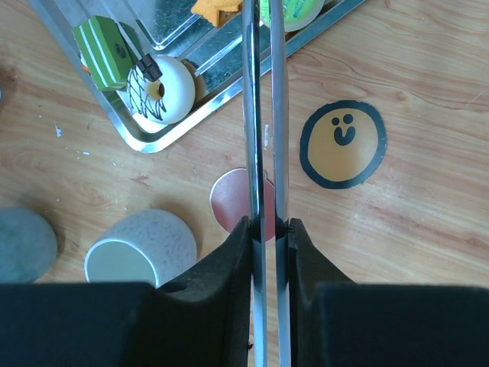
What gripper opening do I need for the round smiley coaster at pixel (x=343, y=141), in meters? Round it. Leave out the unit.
0.08
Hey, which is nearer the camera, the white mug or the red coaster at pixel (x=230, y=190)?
white mug
